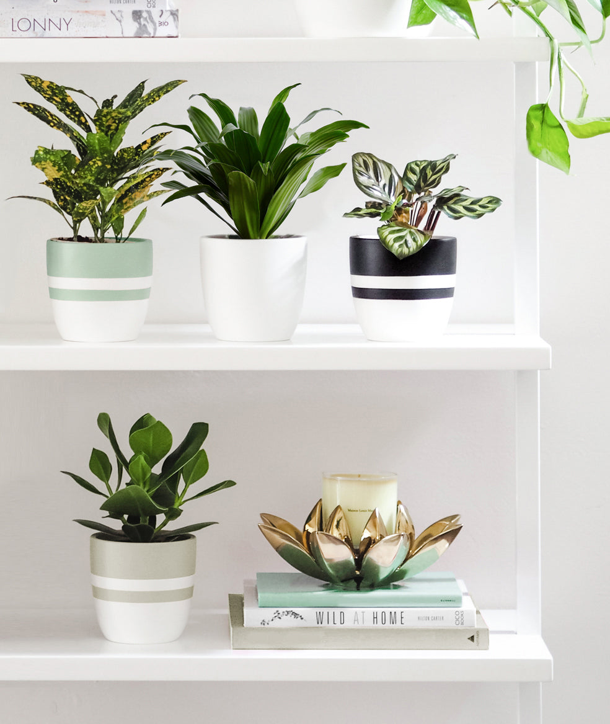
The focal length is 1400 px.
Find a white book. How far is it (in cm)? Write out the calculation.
Pixel: (358, 615)
Edge pixels: (245, 615), (475, 616)
Size in pixels = sqrt((475 - 245)^2 + (616 - 615)^2) = 230 px
Actual size ≈ 24.4 cm
Distance from the camera = focal length * actual size / size in pixels = 1400 * 24.4 / 230 = 148.5 cm
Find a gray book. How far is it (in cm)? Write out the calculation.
Pixel: (353, 634)
Edge pixels: (230, 632), (487, 641)
Size in pixels = sqrt((487 - 230)^2 + (641 - 632)^2) = 257 px
Actual size ≈ 27.1 cm
Distance from the camera = focal length * actual size / size in pixels = 1400 * 27.1 / 257 = 147.6 cm
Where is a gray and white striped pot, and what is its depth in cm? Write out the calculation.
Pixel: (142, 588)
Edge pixels: (139, 643), (145, 543)
Size in pixels = sqrt((145 - 139)^2 + (643 - 543)^2) = 100 px
Actual size ≈ 10.6 cm
Distance from the camera = focal length * actual size / size in pixels = 1400 * 10.6 / 100 = 148.4 cm
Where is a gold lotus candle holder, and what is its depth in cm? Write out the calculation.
Pixel: (362, 557)
Edge pixels: (267, 539), (446, 548)
Size in pixels = sqrt((446 - 267)^2 + (548 - 539)^2) = 179 px
Actual size ≈ 19.4 cm
Distance from the camera = focal length * actual size / size in pixels = 1400 * 19.4 / 179 = 151.7 cm
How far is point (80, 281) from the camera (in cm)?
145.9
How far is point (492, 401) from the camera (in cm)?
167.8
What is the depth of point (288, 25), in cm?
163.5
